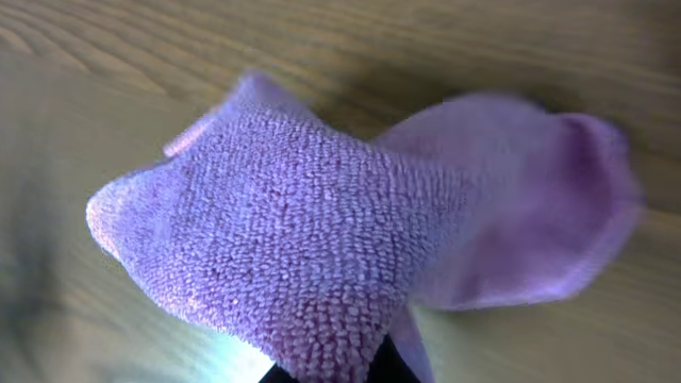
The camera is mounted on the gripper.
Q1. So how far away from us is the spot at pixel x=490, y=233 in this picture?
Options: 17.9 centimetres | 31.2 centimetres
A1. 17.9 centimetres

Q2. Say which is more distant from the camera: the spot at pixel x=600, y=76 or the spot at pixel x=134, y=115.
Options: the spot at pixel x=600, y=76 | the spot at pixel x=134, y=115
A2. the spot at pixel x=134, y=115

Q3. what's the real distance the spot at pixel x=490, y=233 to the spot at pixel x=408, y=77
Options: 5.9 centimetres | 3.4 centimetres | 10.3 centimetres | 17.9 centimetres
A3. 10.3 centimetres

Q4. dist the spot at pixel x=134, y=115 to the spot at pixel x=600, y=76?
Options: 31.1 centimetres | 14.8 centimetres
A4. 31.1 centimetres

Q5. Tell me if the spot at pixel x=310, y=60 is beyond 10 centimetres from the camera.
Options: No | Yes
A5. Yes

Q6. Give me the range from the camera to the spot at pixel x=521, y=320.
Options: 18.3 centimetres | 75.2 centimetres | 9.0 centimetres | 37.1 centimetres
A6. 18.3 centimetres

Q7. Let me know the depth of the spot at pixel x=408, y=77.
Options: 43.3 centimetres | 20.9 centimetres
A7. 20.9 centimetres

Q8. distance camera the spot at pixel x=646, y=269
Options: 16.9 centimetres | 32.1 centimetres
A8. 16.9 centimetres

